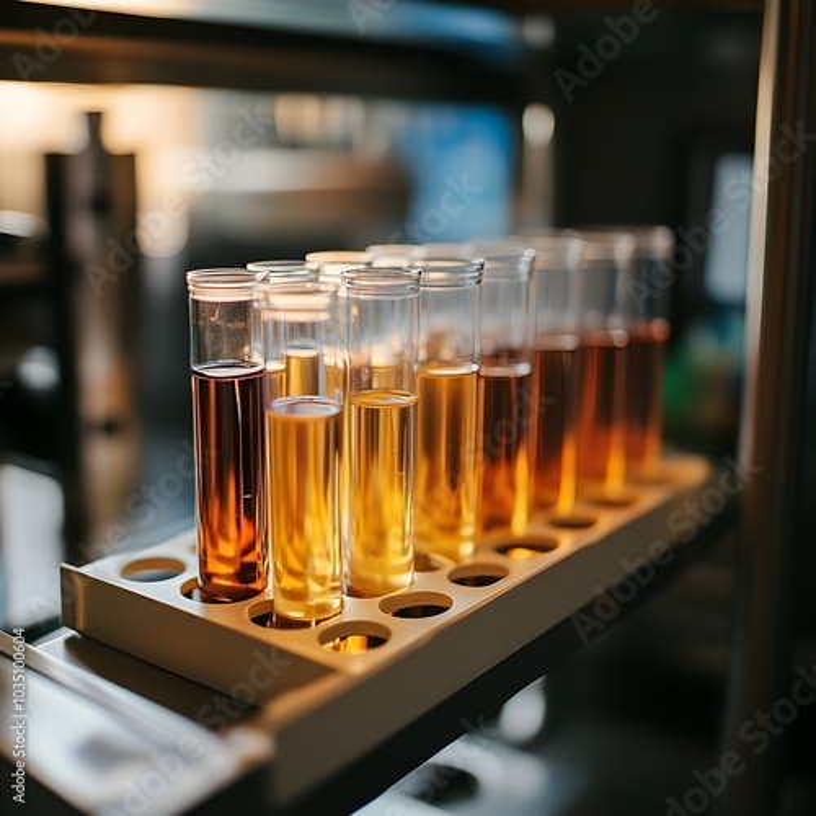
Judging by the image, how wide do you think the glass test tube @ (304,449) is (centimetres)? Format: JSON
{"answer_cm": 2.4}
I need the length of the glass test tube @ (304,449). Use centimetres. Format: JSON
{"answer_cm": 11.5}
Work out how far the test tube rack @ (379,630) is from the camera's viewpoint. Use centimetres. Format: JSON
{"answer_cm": 53.3}
